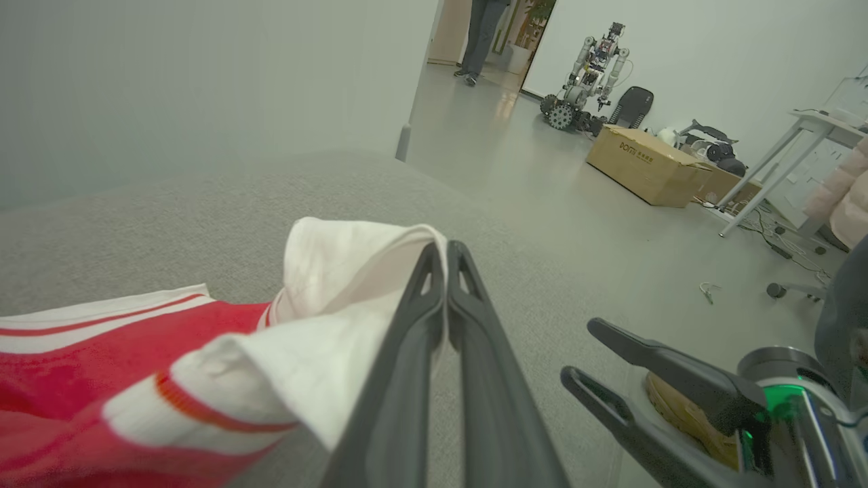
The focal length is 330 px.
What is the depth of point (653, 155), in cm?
200.8
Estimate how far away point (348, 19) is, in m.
0.731
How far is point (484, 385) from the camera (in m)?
0.063
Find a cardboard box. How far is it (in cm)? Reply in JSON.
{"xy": [645, 165], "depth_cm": 205.5}
